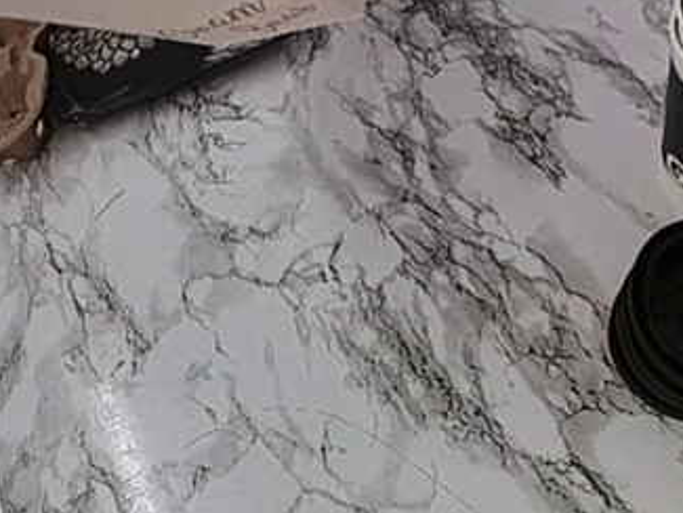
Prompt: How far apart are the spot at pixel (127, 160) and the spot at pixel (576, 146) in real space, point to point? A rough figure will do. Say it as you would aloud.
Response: thirty centimetres

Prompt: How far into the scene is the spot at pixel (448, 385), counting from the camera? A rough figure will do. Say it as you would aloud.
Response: thirty-seven centimetres

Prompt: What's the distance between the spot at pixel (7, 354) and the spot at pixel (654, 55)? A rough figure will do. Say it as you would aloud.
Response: forty-eight centimetres

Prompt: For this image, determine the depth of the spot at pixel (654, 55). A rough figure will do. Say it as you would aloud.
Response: forty-six centimetres

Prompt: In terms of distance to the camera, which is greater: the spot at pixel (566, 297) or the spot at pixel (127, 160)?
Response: the spot at pixel (127, 160)

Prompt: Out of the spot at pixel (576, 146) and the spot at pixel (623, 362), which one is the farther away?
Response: the spot at pixel (576, 146)

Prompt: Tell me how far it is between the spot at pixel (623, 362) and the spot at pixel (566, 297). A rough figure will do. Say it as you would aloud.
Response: six centimetres

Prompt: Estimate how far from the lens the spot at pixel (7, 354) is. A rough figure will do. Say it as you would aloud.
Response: forty-four centimetres

